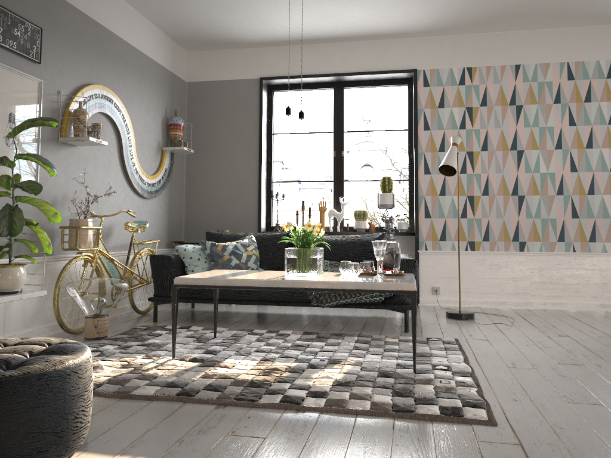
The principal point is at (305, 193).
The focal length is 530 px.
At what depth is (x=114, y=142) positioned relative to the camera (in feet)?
16.1

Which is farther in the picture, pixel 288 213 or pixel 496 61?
pixel 288 213

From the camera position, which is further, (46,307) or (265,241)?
(265,241)

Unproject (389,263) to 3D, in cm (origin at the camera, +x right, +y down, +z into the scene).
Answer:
(55, 47, 346)

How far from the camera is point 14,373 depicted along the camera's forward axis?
1661 millimetres

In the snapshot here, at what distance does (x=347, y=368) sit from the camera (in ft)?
9.77

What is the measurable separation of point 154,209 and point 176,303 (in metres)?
2.64

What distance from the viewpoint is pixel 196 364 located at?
10.0ft

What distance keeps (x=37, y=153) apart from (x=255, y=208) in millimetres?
2768

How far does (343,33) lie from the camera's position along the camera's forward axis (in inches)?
232

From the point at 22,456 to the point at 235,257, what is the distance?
3126 millimetres

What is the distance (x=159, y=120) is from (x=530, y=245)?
4211 millimetres

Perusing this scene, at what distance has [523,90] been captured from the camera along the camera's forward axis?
572 centimetres

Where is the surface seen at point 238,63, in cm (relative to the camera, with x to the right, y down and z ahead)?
(-81, -157, 638)

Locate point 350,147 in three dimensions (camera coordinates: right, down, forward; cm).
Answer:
(318, -321, 3732)

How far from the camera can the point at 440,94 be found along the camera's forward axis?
5889 millimetres

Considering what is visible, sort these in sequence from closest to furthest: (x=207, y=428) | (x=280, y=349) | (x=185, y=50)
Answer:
(x=207, y=428) < (x=280, y=349) < (x=185, y=50)

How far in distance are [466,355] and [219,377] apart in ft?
5.21

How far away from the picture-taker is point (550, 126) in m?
5.64

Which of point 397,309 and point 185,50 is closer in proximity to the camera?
point 397,309

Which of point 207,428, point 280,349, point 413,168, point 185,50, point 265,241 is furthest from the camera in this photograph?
point 185,50

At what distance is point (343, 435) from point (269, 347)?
5.05ft

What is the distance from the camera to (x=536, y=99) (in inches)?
224
